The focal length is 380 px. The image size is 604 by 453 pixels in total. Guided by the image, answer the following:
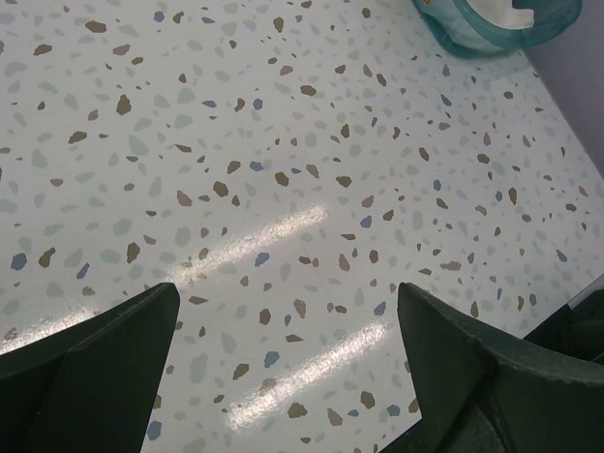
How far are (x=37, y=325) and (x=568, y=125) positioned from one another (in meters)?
0.763

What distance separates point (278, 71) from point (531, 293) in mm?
439

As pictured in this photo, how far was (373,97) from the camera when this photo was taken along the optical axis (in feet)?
1.656

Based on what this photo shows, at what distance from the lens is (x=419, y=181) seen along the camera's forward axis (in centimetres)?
48.9

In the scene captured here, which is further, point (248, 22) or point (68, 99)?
point (248, 22)

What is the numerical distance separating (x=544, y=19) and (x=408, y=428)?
0.621 m

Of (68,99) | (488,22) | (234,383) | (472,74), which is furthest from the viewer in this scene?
(472,74)

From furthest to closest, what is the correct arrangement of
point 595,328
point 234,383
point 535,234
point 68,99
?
point 535,234
point 595,328
point 68,99
point 234,383

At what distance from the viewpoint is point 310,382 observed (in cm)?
38.4

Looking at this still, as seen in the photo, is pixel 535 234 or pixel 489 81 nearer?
pixel 535 234

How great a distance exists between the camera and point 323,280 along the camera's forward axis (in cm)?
41.7

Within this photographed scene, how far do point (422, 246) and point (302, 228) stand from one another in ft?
0.507

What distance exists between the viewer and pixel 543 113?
0.592m

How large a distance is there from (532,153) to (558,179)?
0.186 feet

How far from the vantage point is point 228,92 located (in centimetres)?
44.7

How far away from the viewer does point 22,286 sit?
1.110 ft

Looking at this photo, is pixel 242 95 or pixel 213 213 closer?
pixel 213 213

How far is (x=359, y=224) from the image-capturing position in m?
0.448

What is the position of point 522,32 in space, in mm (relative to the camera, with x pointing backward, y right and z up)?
(-496, 295, 260)

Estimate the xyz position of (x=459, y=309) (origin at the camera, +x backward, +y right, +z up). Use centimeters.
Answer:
(-45.4, 19.1, -10.1)

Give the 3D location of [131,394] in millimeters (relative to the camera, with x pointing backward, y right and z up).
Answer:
(-107, -49, -48)

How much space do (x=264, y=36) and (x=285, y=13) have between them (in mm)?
52

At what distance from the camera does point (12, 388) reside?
0.209 feet
